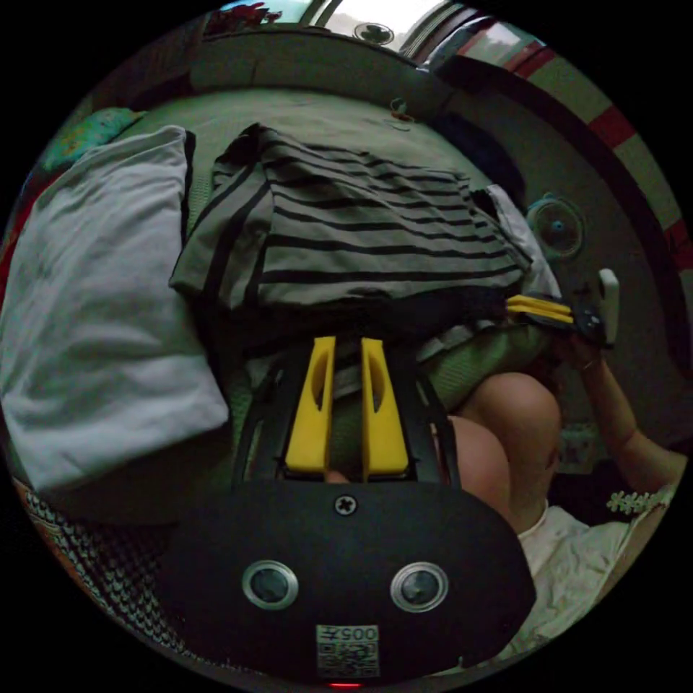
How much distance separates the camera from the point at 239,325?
0.575 ft

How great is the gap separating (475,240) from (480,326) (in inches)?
7.24

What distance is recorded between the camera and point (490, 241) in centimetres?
32.1

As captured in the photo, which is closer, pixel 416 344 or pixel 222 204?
pixel 222 204

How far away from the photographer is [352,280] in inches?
7.70

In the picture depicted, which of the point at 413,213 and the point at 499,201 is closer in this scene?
the point at 413,213

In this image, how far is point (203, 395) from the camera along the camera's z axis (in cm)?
13.3

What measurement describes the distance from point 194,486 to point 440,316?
1.072ft

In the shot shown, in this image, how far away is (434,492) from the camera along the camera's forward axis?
0.048 metres

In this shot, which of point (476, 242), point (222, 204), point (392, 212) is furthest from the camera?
point (476, 242)

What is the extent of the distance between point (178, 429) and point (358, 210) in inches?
11.92

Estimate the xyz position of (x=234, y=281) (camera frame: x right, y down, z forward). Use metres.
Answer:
(-0.096, -0.059, 0.145)

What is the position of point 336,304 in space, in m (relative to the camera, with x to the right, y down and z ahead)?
(-0.014, -0.045, 0.185)

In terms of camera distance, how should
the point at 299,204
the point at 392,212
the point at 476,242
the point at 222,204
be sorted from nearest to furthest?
1. the point at 222,204
2. the point at 299,204
3. the point at 392,212
4. the point at 476,242

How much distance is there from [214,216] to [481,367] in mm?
379

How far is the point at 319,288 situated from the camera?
178mm

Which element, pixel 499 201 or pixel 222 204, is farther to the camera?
pixel 499 201

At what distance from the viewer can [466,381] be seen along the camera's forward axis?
0.262m

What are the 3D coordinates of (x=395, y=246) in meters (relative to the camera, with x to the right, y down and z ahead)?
(0.057, -0.133, 0.231)

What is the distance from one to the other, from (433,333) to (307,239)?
17.7cm

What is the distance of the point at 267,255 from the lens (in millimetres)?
160

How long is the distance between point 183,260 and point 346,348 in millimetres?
159

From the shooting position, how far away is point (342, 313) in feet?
0.651
